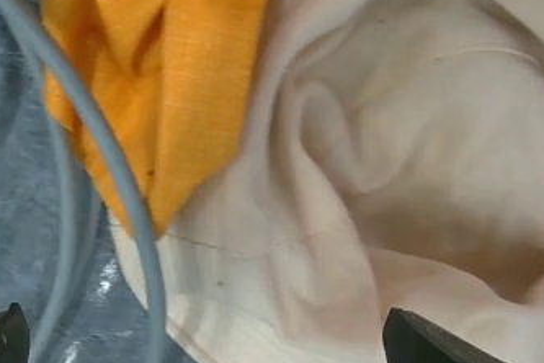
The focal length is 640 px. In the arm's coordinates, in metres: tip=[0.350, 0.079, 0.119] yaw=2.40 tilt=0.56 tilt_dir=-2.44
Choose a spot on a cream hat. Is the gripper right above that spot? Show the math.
Cream hat: at (463, 172)
Going straight down, the gripper lands at: (188, 224)
Error right in the picture ≈ 0.104 m
Error up in the picture ≈ 0.015 m
Picture right, in the arm's axes = (cos(yaw), sin(yaw)) = (cos(2.40), sin(2.40)) = (-0.737, 0.675)
Picture up, in the arm's axes = (-sin(yaw), cos(yaw)) = (-0.675, -0.737)
Move = error right × picture right + error up × picture up = 0.104 × (-0.737, 0.675) + 0.015 × (-0.675, -0.737) = (-0.087, 0.059) m
Target = tip + move = (0.350, 0.079) + (-0.087, 0.059) = (0.263, 0.138) m
Length of the move = √((-0.087)² + 0.059²) = 0.105 m
Lined up (within 0.02 m)? 0.105 ≥ 0.02, so no
